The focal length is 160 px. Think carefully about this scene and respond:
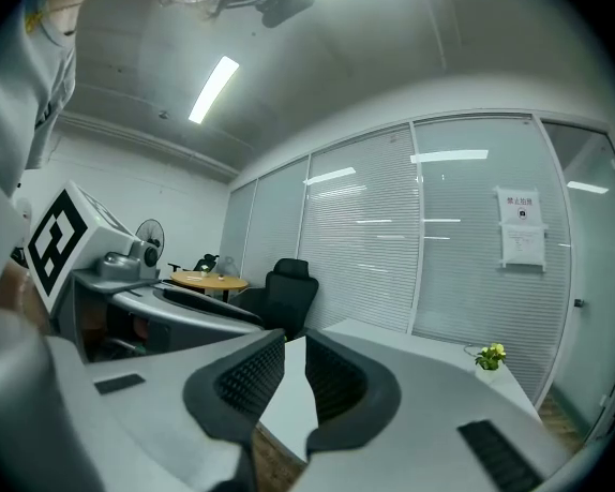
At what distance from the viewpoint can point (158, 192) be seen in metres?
1.947

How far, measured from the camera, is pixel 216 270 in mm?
2652

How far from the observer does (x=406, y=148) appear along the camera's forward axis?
41.64 inches

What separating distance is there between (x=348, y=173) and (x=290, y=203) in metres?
0.693

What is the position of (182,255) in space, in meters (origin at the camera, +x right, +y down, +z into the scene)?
(-2.061, 0.166, 2.249)

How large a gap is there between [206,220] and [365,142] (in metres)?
2.674

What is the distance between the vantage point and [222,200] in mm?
2723

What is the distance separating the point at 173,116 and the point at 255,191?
70.05 inches

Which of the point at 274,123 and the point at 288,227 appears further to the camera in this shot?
the point at 274,123

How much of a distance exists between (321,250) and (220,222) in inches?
86.75

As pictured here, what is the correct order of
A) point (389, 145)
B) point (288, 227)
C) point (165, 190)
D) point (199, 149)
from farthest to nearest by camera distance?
point (199, 149) > point (165, 190) > point (288, 227) > point (389, 145)

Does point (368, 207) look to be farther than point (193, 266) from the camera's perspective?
No

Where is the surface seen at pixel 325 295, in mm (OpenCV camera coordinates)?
(150, 413, 1323)

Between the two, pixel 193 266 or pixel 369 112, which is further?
pixel 193 266

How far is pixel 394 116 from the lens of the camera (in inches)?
44.22

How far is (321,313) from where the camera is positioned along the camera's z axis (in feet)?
4.312

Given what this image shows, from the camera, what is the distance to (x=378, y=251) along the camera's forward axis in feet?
3.673

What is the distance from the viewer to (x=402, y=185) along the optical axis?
3.491 ft

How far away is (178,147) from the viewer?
1.766m

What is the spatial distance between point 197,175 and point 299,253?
244.9cm

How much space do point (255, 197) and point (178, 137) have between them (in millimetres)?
1954

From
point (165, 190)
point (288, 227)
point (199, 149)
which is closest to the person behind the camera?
point (288, 227)

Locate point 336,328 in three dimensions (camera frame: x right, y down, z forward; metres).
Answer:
(0.180, 0.492, 0.905)
